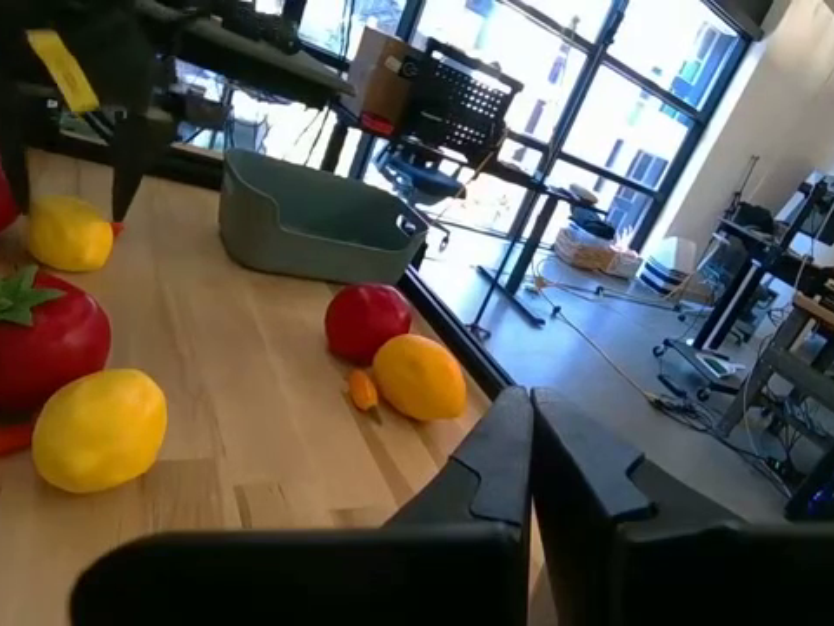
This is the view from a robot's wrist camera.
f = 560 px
If the gripper must move away from the tomato at (25, 329), should it shift right or left in this view? -> Right.
After a horizontal flip of this photo, the gripper would be on which side of the tomato at (25, 329): left or right? -> Left.
Which side of the frame should the arm head for if it wants to avoid the lemon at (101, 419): right or left? -> Right.
If one arm comes in from the left edge of the photo and another from the right, which arm is nearer to the lemon, right or left? -> Left.
